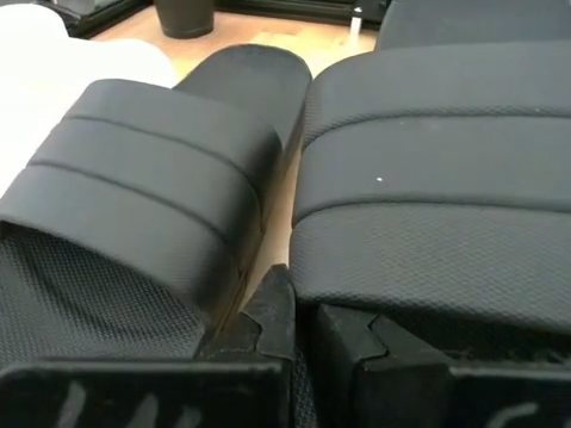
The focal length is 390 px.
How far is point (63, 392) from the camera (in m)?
0.035
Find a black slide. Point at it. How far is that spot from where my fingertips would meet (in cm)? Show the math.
Where the fingertips would meet: at (287, 285), depth ≈ 11.0 cm
Black slide: at (106, 278), depth ≈ 12.5 cm
Ahead = object depth - fingertip depth = 12.5 - 11.0 = 1.5 cm
Right of the fingertips ≈ -5.7 cm
Down from the fingertips ≈ 0.1 cm
Distance = √(ahead² + right² + down²) = √(1.5² + (-5.7)² + 0.1²) = 5.9 cm
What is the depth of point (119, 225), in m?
0.111
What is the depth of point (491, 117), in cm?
9.0
